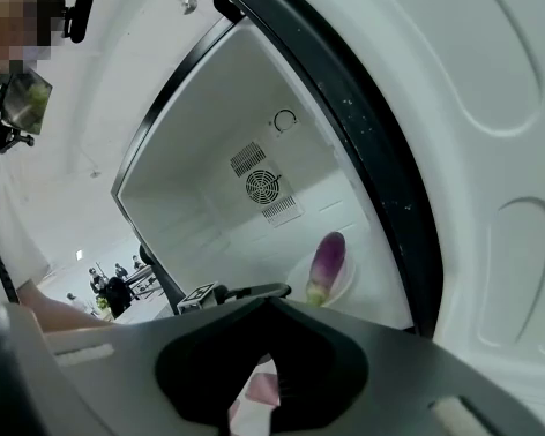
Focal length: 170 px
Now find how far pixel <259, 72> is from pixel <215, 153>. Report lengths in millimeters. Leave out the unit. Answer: 237
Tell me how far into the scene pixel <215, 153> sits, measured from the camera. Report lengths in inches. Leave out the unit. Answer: 15.6
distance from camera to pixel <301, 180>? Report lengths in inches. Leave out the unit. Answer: 15.1
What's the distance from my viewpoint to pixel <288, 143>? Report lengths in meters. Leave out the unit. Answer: 0.358
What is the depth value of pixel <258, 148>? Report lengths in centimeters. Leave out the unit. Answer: 38.3
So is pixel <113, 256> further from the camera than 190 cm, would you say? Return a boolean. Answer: True
